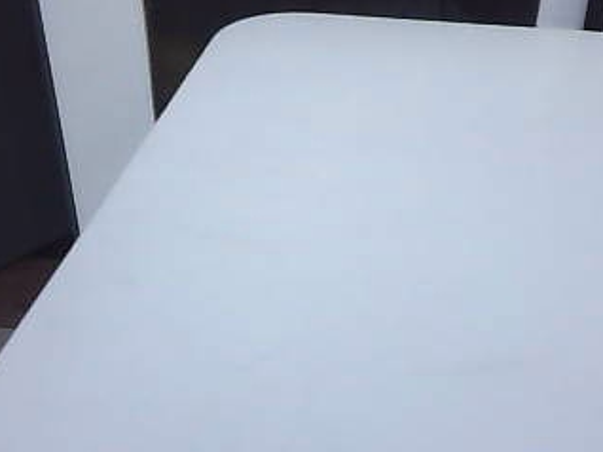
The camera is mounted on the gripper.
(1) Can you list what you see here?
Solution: A bare white tabletop, with dark and white panels behind it.
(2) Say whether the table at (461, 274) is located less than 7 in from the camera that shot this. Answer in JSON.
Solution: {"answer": false}
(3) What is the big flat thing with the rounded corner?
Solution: It looks like a white tabletop.
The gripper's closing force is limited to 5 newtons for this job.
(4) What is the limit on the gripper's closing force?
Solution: The closing force is limited to 5 newtons.
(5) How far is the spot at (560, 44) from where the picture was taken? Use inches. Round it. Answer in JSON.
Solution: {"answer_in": 19}
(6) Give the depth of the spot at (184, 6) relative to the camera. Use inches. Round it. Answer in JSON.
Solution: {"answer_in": 23}
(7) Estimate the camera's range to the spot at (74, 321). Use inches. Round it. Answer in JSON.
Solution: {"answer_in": 12}
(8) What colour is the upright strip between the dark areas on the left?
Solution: The strip is white.
